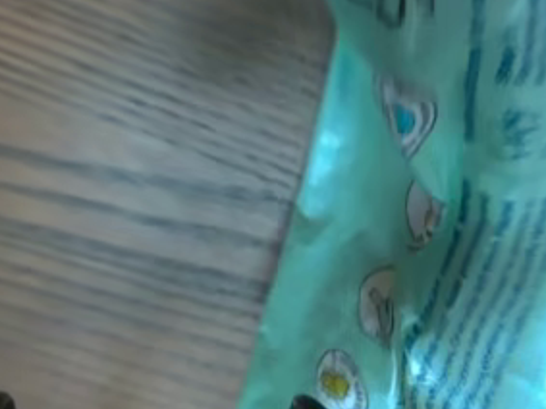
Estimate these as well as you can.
- Measure the straight-line distance from the spot at [188, 217] to the spot at [487, 390]. Measure in metres. Format: JSON
- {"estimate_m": 0.07}
- Which is closer: the spot at [136, 249], the spot at [475, 205]? Format: JSON
- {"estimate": "spot at [475, 205]"}
- Compute the depth of the spot at [479, 294] in camera coordinates. Measure in metres. Format: JSON
- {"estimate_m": 0.10}
- Has the spot at [274, 64] got more than 0.21 metres of space between it and the camera? Format: JSON
- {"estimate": false}
- the spot at [487, 390] or the spot at [95, 257] nearer to camera
Format: JSON
- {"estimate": "spot at [487, 390]"}
- How far apart are the spot at [479, 294] and the spot at [95, 257] in real space, point to point in metres? Format: JSON
- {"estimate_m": 0.09}
- I'd like the distance from the camera to the spot at [188, 217]. Measure in metres. Format: JSON
- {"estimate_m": 0.14}
